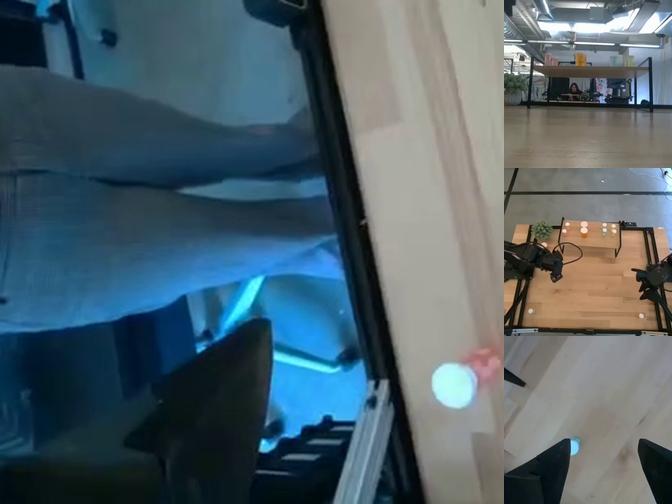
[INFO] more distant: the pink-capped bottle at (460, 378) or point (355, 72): point (355, 72)
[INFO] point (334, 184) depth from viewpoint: 40 centimeters
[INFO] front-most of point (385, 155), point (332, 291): point (385, 155)
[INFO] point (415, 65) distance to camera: 35 centimeters
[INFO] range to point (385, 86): 37 centimeters
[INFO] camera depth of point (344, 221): 40 centimeters
